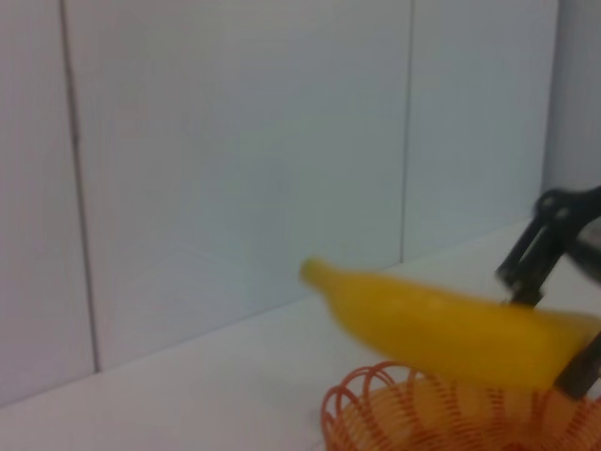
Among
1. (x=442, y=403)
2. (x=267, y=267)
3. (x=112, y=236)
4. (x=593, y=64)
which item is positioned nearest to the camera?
(x=442, y=403)

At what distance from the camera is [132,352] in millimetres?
472

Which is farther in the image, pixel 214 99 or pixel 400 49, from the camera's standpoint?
pixel 400 49

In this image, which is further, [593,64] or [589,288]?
[593,64]

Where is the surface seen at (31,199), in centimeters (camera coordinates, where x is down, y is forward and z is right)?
(-1.9, 39.1, -17.8)

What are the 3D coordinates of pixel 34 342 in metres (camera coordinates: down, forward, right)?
(0.082, 0.414, -0.186)

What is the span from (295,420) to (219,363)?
4.09 inches

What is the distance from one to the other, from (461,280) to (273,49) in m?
0.331

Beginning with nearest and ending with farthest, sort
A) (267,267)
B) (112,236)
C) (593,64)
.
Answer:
(112,236), (267,267), (593,64)

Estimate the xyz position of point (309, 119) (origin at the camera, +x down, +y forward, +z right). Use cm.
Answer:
(-10.4, 55.0, 1.5)

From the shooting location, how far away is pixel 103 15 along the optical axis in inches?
15.71

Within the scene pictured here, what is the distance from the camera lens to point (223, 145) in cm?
48.8

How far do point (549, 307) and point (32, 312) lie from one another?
46.6 cm

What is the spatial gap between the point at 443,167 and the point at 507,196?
18.4 cm

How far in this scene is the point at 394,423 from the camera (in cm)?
35.5

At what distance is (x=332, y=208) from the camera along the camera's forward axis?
0.598m

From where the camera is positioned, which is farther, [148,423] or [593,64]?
[593,64]

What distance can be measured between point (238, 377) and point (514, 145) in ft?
1.908

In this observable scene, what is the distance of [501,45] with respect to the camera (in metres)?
0.762

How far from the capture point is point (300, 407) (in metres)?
0.405

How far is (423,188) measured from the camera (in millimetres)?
704

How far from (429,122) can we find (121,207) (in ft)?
1.312

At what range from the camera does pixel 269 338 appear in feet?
1.678
